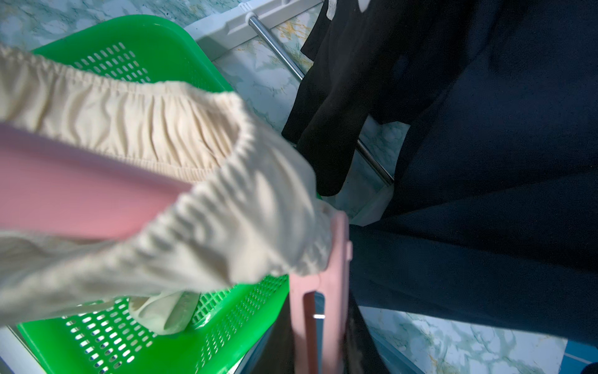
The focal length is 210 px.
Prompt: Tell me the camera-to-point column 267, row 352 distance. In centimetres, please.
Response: 6.1 cm

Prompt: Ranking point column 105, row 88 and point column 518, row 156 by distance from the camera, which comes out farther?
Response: Point column 518, row 156

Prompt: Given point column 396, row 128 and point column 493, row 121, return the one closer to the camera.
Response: Point column 493, row 121

